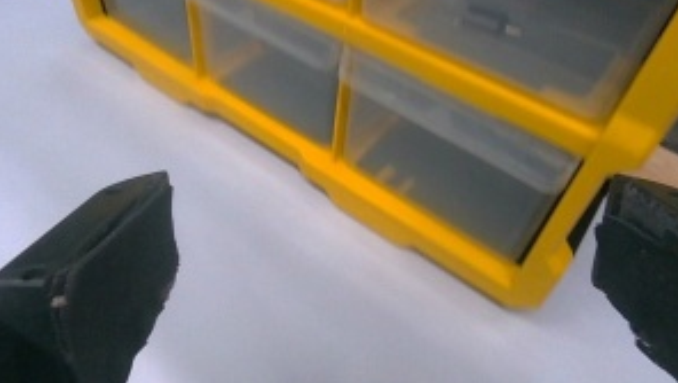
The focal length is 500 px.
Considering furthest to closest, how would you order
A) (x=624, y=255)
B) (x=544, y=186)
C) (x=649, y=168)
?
(x=649, y=168) → (x=544, y=186) → (x=624, y=255)

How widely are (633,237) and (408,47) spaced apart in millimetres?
154

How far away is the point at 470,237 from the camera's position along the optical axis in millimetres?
263

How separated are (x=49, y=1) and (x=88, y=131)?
0.632 ft

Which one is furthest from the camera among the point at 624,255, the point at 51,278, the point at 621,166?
the point at 621,166

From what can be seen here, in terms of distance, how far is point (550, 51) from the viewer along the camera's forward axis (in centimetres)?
18.3

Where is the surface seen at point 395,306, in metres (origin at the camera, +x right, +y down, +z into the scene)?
(0.030, 0.060, 0.265)

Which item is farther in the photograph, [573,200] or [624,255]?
[573,200]

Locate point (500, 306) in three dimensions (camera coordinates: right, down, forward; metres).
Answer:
(0.087, 0.061, 0.270)

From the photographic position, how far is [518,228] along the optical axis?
0.24 m

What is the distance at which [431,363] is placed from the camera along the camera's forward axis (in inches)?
9.70

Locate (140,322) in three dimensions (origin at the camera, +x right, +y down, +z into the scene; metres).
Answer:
(-0.032, 0.021, 0.081)

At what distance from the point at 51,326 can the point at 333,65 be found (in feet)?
0.66

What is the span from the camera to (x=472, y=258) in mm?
261

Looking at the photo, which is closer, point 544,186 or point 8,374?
point 8,374

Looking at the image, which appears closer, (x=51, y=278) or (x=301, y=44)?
(x=51, y=278)

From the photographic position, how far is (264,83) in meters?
0.31

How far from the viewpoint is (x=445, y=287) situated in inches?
10.84

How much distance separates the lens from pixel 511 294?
0.25 metres

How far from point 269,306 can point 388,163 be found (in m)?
0.10

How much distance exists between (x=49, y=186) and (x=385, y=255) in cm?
20.7

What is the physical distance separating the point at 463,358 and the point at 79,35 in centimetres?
38.4

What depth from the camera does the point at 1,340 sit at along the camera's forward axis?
63mm
